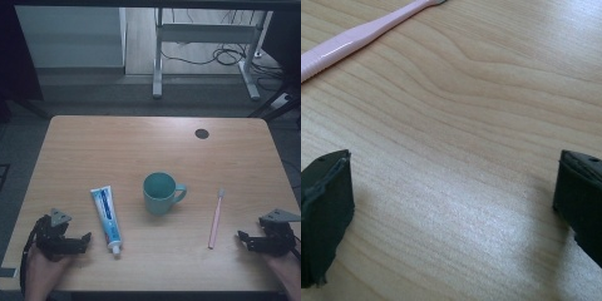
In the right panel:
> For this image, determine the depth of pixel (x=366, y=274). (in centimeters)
around 9.2 cm
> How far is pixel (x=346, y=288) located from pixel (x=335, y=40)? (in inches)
around 4.5 in
